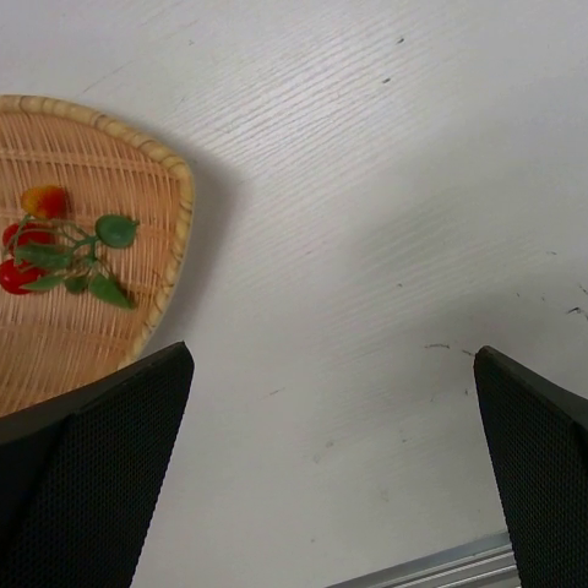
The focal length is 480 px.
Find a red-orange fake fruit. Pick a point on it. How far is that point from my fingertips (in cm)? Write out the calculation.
Where the fingertips would meet: at (331, 354), depth ≈ 14.9 cm
Red-orange fake fruit: at (42, 201), depth ≈ 29.8 cm
Forward = object depth - fingertip depth = 29.8 - 14.9 = 14.9 cm
Right of the fingertips ≈ -18.8 cm
Down from the fingertips ≈ -7.9 cm
Total distance = √(forward² + right² + down²) = √(14.9² + (-18.8)² + (-7.9)²) = 25.3 cm
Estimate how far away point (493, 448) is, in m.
0.132
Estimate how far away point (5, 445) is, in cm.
7.2
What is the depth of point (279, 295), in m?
0.310
